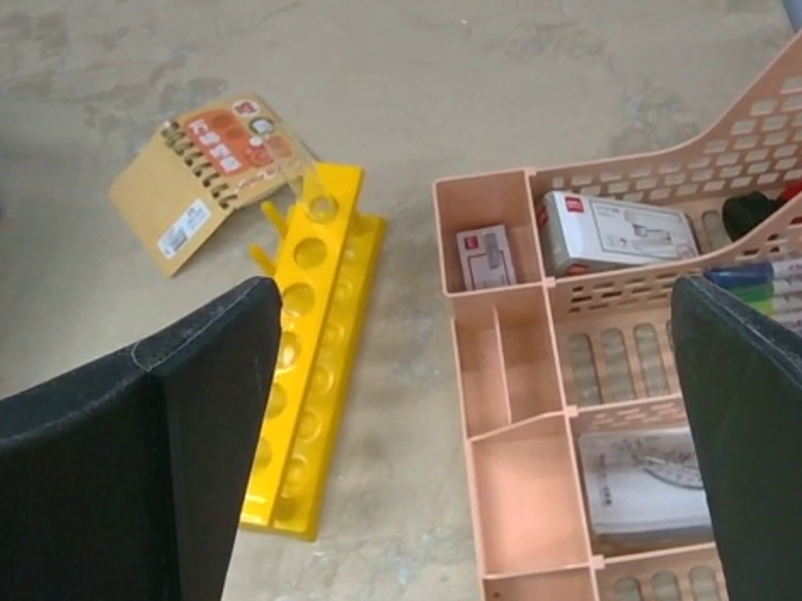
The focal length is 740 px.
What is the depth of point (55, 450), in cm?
7.2
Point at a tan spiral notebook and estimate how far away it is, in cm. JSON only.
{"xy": [220, 157], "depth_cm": 58.3}
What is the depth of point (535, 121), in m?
0.616
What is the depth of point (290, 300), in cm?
46.5
